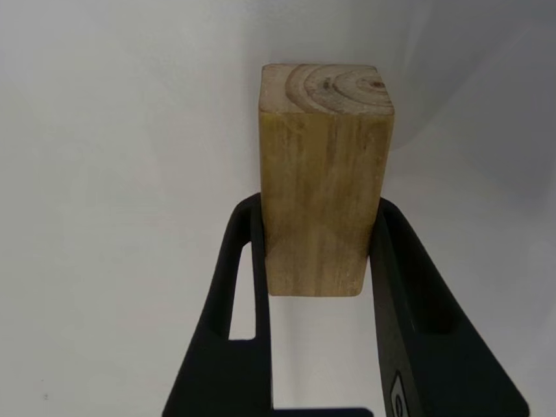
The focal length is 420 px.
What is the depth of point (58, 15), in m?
0.120
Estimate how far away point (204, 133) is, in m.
0.135
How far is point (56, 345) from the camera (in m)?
0.241
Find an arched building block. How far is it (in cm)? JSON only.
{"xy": [325, 175], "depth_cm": 9.5}
